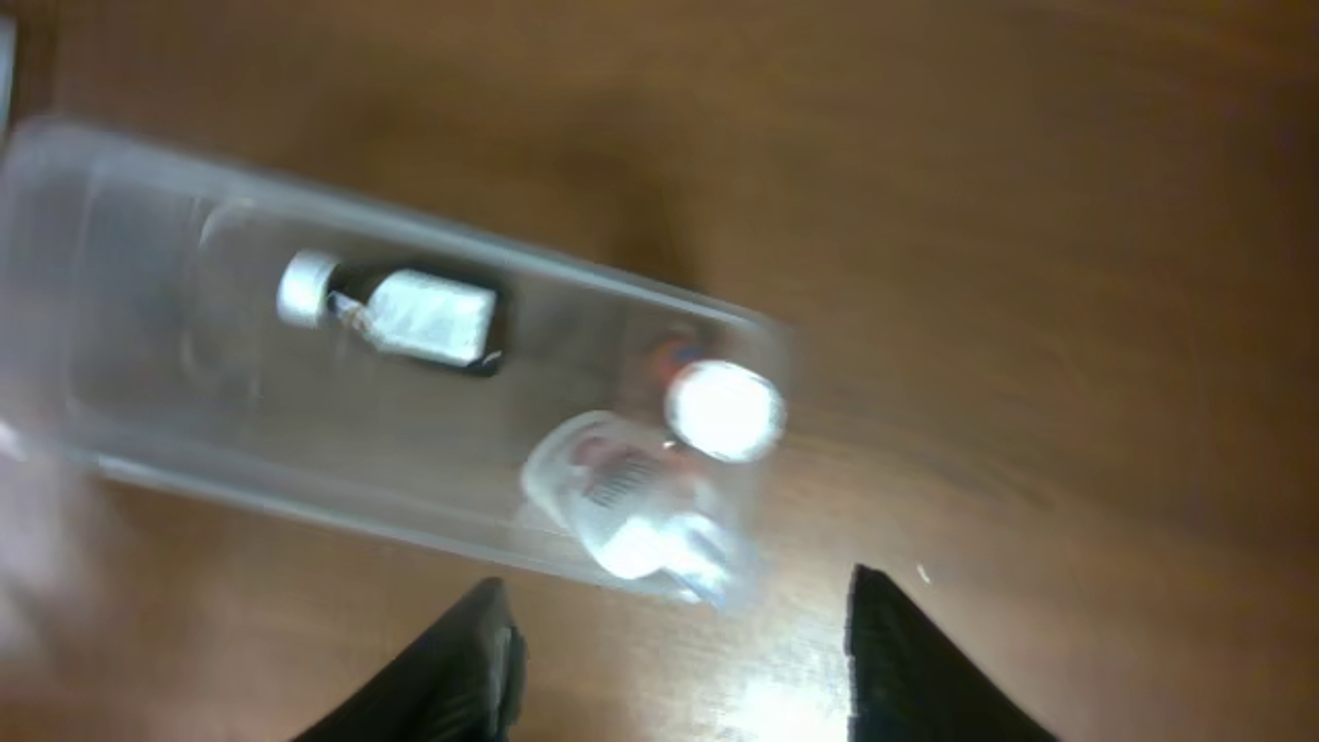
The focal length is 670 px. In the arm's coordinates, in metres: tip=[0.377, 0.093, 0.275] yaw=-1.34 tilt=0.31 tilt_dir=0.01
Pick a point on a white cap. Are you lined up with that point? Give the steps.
White cap: pixel (726, 402)
Spot straight below the gripper: (620, 365)
Gap right in the image ≈ 0.037 m
Gap up in the image ≈ 0.004 m
Image right, in the arm's axes = (cos(yaw), sin(yaw)) = (cos(-1.34), sin(-1.34)) = (0.229, -0.973)
Image up, in the arm's axes = (-sin(yaw), cos(yaw)) = (0.973, 0.229)
Move = gap right × image right + gap up × image up = 0.037 × (0.229, -0.973) + 0.004 × (0.973, 0.229) = (0.012, -0.035) m
Target = tip + move = (0.377, 0.093) + (0.012, -0.035) = (0.389, 0.058) m
Distance to move = √(0.012² + (-0.035)²) = 0.037 m
Lined up (within 0.02 m)? 0.037 ≥ 0.02, so no
